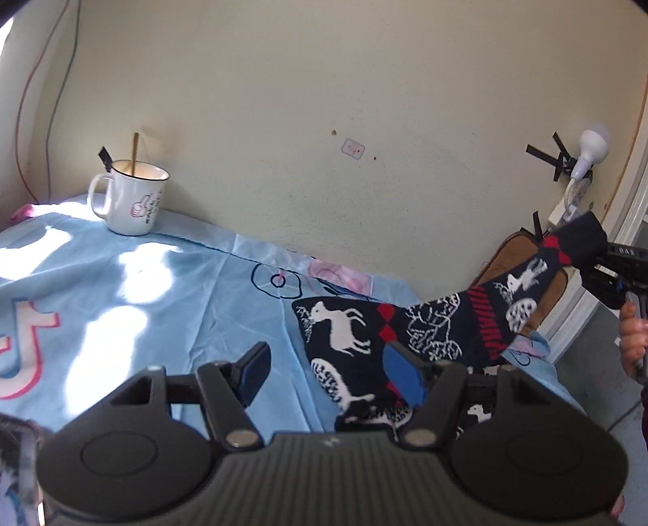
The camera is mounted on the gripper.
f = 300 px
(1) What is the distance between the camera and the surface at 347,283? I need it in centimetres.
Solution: 50.3cm.
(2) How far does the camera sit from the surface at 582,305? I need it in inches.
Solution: 25.0in.
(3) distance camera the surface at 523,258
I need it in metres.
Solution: 0.572m.
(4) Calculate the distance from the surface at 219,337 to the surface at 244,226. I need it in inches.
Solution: 9.5in.
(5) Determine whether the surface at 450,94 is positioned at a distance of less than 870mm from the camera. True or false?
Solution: True.
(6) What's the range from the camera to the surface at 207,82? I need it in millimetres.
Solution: 340mm.
